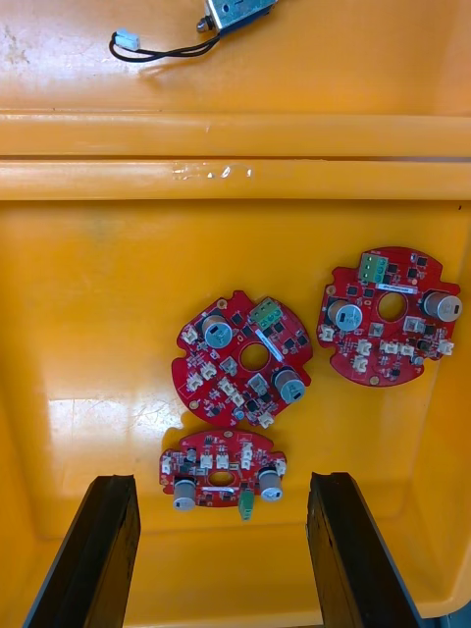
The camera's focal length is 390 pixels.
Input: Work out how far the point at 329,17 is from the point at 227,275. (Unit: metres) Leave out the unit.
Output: 0.14
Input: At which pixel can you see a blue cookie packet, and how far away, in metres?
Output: blue cookie packet not visible
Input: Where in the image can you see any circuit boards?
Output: 243,359
